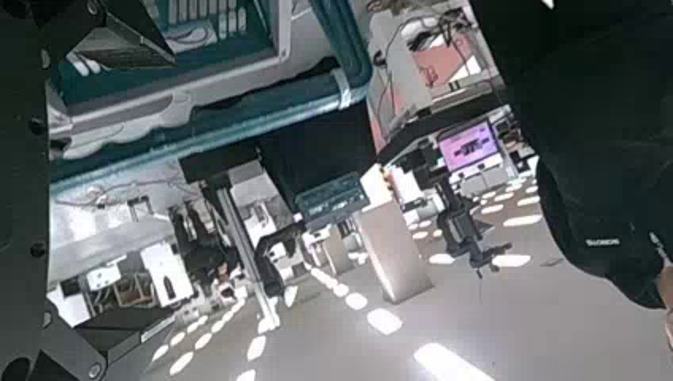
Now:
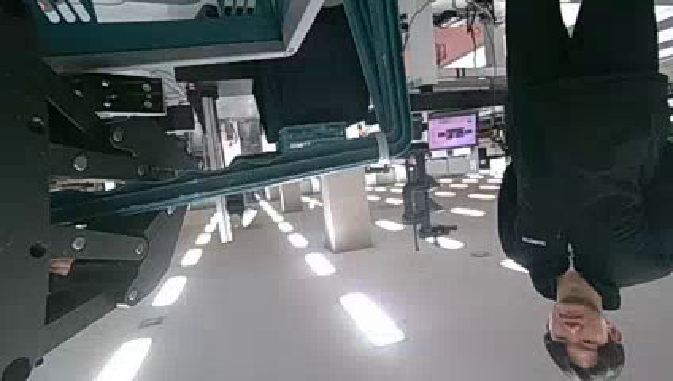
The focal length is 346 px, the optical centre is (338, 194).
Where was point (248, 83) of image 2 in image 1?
[255, 163]
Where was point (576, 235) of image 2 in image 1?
[653, 222]
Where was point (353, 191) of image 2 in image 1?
[396, 234]
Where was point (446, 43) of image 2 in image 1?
[432, 64]
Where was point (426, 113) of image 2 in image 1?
[433, 136]
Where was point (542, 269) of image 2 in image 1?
[628, 274]
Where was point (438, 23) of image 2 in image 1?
[416, 48]
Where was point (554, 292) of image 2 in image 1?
[658, 299]
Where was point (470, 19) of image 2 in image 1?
[446, 33]
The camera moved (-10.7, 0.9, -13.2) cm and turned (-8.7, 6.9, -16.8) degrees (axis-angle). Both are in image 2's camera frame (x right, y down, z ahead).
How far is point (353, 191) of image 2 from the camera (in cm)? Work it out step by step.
Same point in image 1: (396, 234)
Lens distortion: small
Corrected for the turn = (396, 234) rotated by (8.7, -6.9, 16.8) degrees = (348, 191)
Shift in x = 348 - 353 = -5 px, too small to triangulate
Depth by eye: about 630.7 cm
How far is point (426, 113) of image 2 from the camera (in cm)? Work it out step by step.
Same point in image 1: (433, 136)
Lens distortion: small
Corrected for the turn = (433, 136) rotated by (8.7, -6.9, 16.8) degrees = (412, 108)
Shift in x = 412 - 426 = -14 px
Pixels from centre = 412 - 338 = 74 px
Depth = (focal length * move right - pixels from centre * move ahead) / shift = (346 * (-10.7) - 74 * (-13.2)) / (-14) = (-3702.2 - (-976.8)) / (-14) = -2725.4 / (-14) = 194.7 cm
